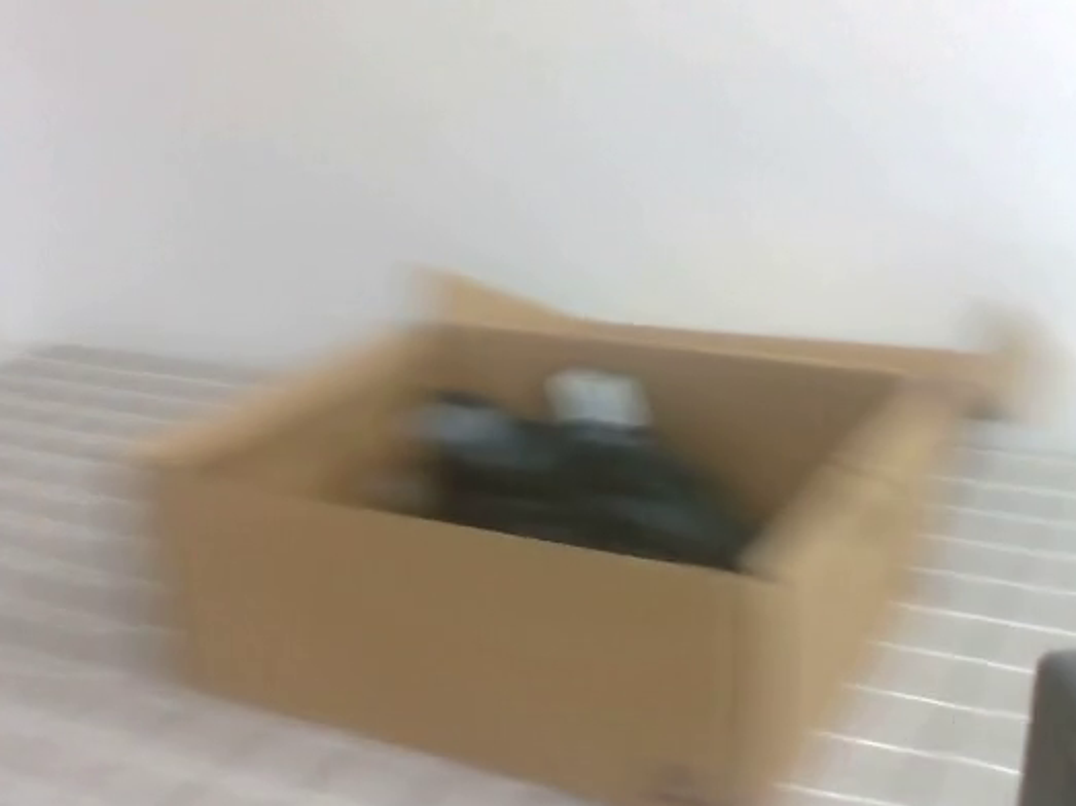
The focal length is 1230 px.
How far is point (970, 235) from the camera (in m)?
0.775
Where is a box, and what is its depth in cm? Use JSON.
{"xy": [513, 640], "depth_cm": 49.5}
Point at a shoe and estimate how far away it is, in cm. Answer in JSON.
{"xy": [575, 482], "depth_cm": 60.8}
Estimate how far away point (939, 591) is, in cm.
63.7
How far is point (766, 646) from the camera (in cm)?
44.3
